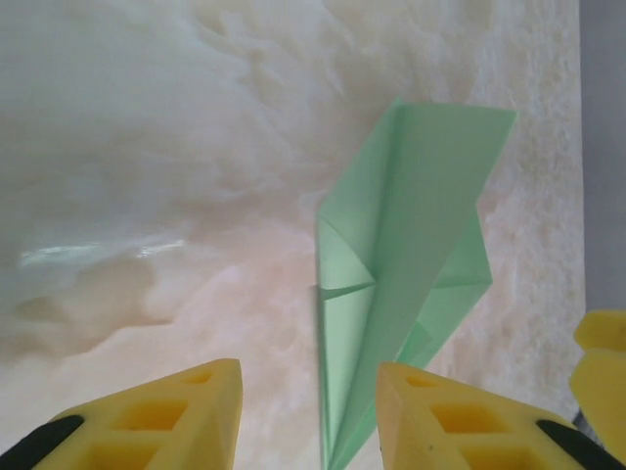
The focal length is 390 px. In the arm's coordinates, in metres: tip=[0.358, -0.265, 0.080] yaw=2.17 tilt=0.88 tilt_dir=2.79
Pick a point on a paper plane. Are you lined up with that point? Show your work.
Paper plane: at (401, 255)
Spot straight below the gripper: (183, 332)
Error right in the picture ≈ 0.112 m
Error up in the picture ≈ 0.027 m
Picture right, in the arm's axes = (cos(yaw), sin(yaw)) = (cos(2.17), sin(2.17)) = (-0.564, 0.826)
Picture up, in the arm's axes = (-sin(yaw), cos(yaw)) = (-0.826, -0.564)
Move = error right × picture right + error up × picture up = 0.112 × (-0.564, 0.826) + 0.027 × (-0.826, -0.564) = (-0.085, 0.077) m
New position = tip + move = (0.358, -0.265) + (-0.085, 0.077) = (0.273, -0.188) m
Length of the move = √((-0.085)² + 0.077²) = 0.115 m
Lined up (within 0.02 m)? 0.115 ≥ 0.02, so no
